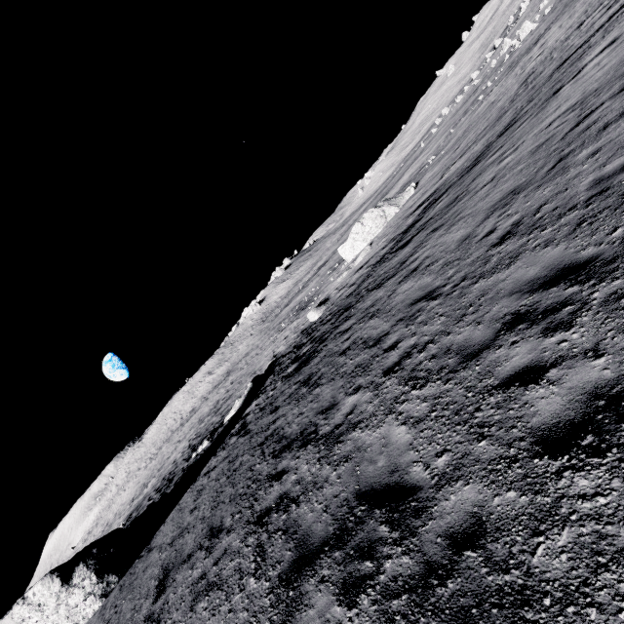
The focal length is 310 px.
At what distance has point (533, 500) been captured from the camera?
2807mm

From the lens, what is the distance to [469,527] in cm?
308

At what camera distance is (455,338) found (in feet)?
19.2

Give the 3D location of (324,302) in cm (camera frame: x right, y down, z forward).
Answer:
(101, -76, 2575)

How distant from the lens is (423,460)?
425cm

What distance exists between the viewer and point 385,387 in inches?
261

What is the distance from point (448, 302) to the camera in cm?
724

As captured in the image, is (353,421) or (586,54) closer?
(353,421)

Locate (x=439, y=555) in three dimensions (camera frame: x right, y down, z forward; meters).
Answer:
(1.27, 2.43, 3.11)

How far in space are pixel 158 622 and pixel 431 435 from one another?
7.13 metres

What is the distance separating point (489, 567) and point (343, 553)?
6.68 feet

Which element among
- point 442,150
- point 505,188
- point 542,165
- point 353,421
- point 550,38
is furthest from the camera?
point 442,150

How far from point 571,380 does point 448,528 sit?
6.77 feet

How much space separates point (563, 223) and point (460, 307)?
7.63 ft

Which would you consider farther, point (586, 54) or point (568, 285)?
point (586, 54)

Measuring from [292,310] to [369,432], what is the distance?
39.8 metres

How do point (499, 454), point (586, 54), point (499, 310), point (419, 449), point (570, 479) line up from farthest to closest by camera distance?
point (586, 54) > point (499, 310) > point (419, 449) > point (499, 454) > point (570, 479)

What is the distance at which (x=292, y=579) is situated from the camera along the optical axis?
4.45 meters

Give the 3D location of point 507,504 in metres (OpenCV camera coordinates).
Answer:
(1.86, 1.83, 2.96)

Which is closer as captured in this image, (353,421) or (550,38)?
(353,421)

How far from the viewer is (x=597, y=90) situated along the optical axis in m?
9.50

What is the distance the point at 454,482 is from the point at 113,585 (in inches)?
556

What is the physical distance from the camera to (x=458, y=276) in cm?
794
